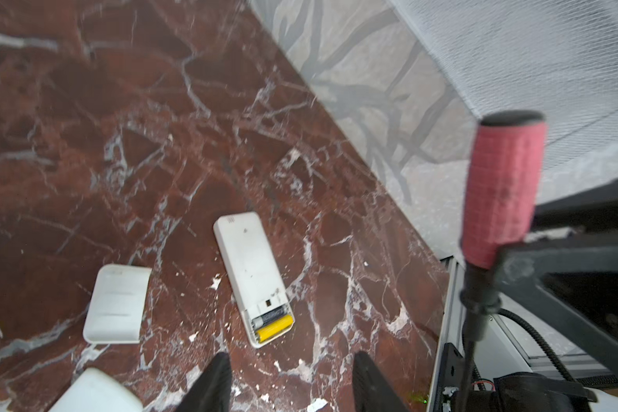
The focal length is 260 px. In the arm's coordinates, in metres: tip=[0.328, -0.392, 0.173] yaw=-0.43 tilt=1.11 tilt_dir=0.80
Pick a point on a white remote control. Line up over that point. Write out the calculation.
White remote control: pixel (249, 268)
Going straight down, the gripper lands at: (174, 381)
Gap right in the picture ≈ 0.051 m
Gap up in the picture ≈ 0.095 m
Picture right, in the arm's axes = (cos(yaw), sin(yaw)) = (cos(-0.43), sin(-0.43)) = (0.909, -0.417)
Picture up, in the arm's axes = (-sin(yaw), cos(yaw)) = (0.417, 0.909)
Move = gap right × picture right + gap up × picture up = 0.051 × (0.909, -0.417) + 0.095 × (0.417, 0.909) = (0.086, 0.065) m
Target = tip + move = (0.328, -0.392) + (0.086, 0.065) = (0.414, -0.327) m
Distance to move = √(0.086² + 0.065²) = 0.108 m
Lined up before the move (within 0.02 m)? 0.108 ≥ 0.02, so no
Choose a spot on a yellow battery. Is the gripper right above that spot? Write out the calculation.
Yellow battery: pixel (275, 326)
Going straight down, the gripper lands at: (174, 381)
Gap right in the picture ≈ 0.087 m
Gap up in the picture ≈ 0.045 m
Picture right, in the arm's axes = (cos(yaw), sin(yaw)) = (cos(-0.43), sin(-0.43)) = (0.909, -0.417)
Picture up, in the arm's axes = (-sin(yaw), cos(yaw)) = (0.417, 0.909)
Move = gap right × picture right + gap up × picture up = 0.087 × (0.909, -0.417) + 0.045 × (0.417, 0.909) = (0.098, 0.005) m
Target = tip + move = (0.328, -0.392) + (0.098, 0.005) = (0.426, -0.387) m
Distance to move = √(0.098² + 0.005²) = 0.098 m
Lined up (within 0.02 m)? 0.098 ≥ 0.02, so no
